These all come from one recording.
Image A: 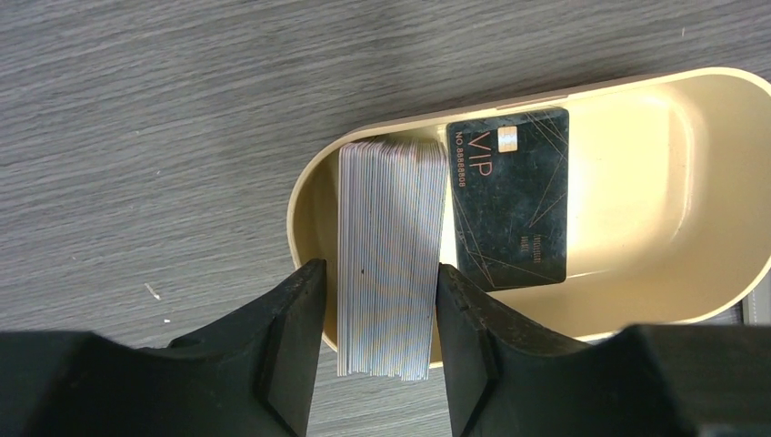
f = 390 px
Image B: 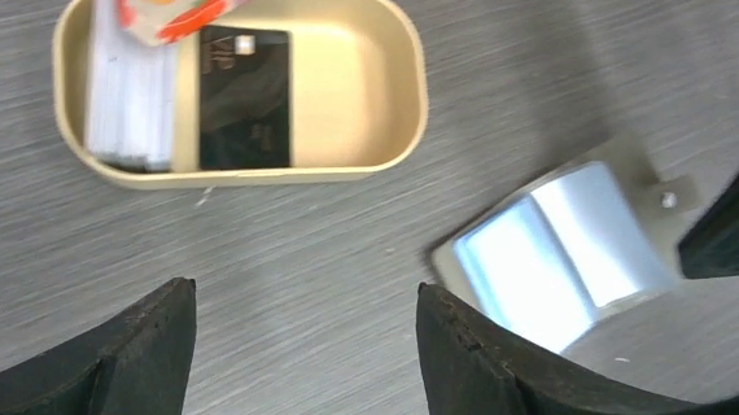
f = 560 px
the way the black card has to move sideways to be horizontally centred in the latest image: right.
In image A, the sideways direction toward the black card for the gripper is right.
